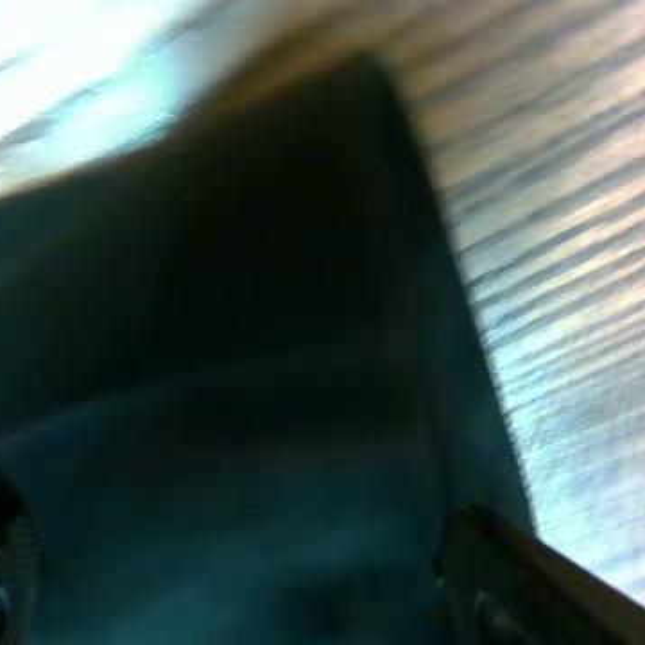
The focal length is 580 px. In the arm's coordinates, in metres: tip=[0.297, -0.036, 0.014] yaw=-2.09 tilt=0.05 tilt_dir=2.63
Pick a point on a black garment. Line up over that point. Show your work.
Black garment: pixel (171, 343)
Where the gripper would land: (240, 456)
Error right in the image ≈ -0.013 m
Error up in the image ≈ 0.023 m
Image right, in the arm's axes = (cos(yaw), sin(yaw)) = (cos(-2.09), sin(-2.09)) = (-0.496, -0.868)
Image up, in the arm's axes = (-sin(yaw), cos(yaw)) = (0.868, -0.496)
Move = error right × image right + error up × image up = -0.013 × (-0.496, -0.868) + 0.023 × (0.868, -0.496) = (0.026, 0.000) m
New position = tip + move = (0.297, -0.036) + (0.026, 0.000) = (0.323, -0.036) m
Distance to move = √(0.026² + 0.000²) = 0.026 m
Lined up before the move (within 0.02 m)? 0.026 ≥ 0.02, so no
